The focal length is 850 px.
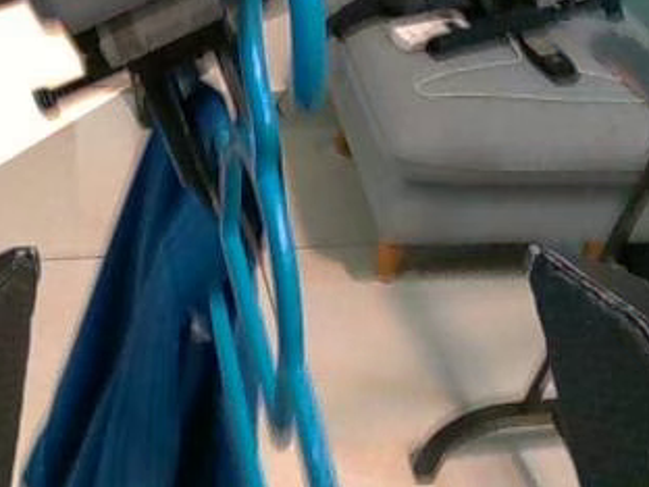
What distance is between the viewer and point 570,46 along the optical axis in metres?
1.217

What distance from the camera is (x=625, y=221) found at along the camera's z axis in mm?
957

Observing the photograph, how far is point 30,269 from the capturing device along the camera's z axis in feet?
0.362

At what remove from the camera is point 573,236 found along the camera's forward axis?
3.947 ft

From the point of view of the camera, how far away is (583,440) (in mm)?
105

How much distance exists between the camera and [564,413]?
0.110m

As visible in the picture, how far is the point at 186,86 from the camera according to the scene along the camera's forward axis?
0.927ft

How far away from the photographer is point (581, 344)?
0.342ft
